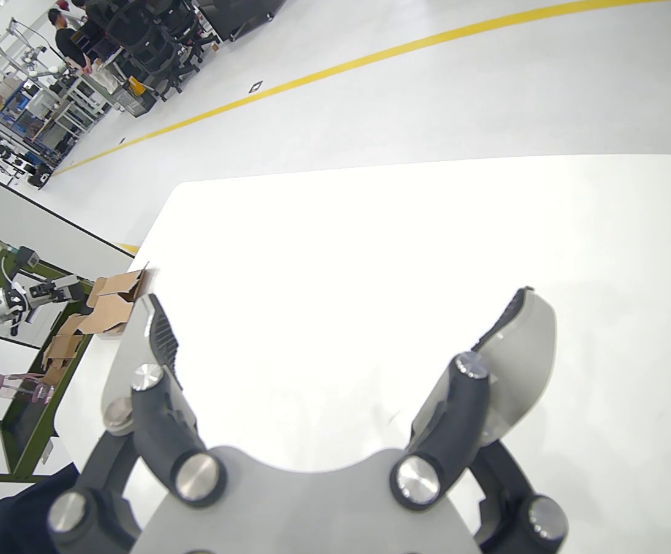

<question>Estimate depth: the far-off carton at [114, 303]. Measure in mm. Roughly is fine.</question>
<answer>549 millimetres.</answer>
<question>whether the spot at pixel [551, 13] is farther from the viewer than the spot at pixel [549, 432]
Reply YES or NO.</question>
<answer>YES.</answer>
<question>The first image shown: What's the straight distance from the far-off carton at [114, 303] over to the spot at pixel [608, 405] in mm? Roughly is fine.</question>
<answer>736 millimetres.</answer>
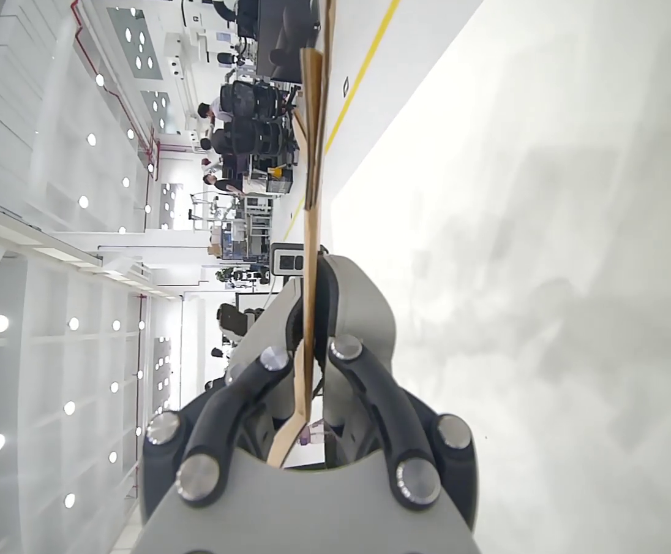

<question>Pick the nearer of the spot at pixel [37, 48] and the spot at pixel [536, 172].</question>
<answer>The spot at pixel [536, 172].</answer>
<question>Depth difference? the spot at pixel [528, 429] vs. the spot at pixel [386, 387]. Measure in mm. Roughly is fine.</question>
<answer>173 millimetres.</answer>
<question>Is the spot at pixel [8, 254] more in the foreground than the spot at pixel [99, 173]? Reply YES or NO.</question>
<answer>YES.</answer>
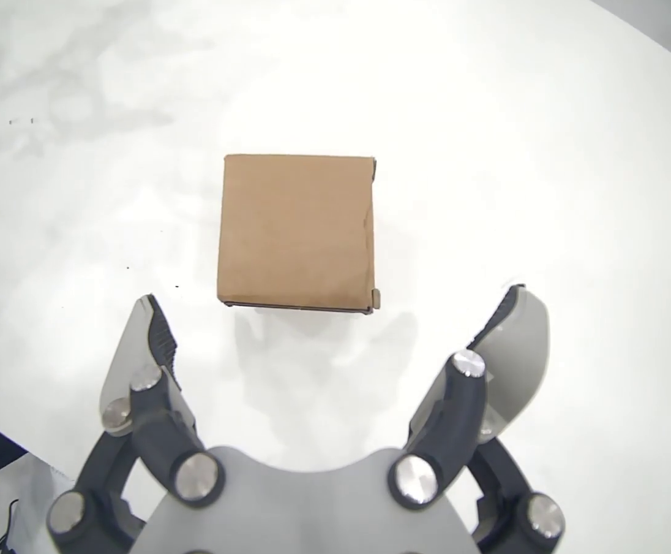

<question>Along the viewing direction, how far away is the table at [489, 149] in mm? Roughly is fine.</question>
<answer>251 millimetres.</answer>
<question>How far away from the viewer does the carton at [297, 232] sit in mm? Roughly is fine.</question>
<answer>154 millimetres.</answer>
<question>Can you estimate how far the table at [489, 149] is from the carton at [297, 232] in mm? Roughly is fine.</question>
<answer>201 millimetres.</answer>
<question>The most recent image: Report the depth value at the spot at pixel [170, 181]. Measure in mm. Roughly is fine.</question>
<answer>229 millimetres.</answer>
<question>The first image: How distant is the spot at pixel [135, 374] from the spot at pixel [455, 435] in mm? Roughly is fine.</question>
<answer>88 millimetres.</answer>
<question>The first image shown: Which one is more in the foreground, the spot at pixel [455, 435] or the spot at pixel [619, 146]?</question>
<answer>The spot at pixel [455, 435].</answer>
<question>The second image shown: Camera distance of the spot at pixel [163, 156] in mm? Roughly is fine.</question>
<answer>6373 millimetres.</answer>
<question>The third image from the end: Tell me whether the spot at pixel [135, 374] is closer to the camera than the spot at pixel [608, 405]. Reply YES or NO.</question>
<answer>YES.</answer>
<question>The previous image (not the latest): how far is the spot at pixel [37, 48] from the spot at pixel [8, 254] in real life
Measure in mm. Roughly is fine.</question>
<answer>2868 millimetres.</answer>
